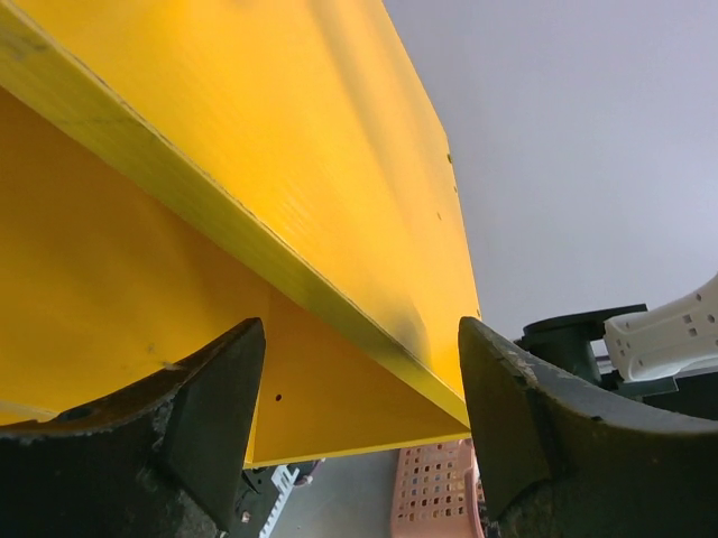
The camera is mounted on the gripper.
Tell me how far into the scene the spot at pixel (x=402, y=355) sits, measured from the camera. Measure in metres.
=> 0.137
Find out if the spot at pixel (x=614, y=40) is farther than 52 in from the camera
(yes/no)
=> No.
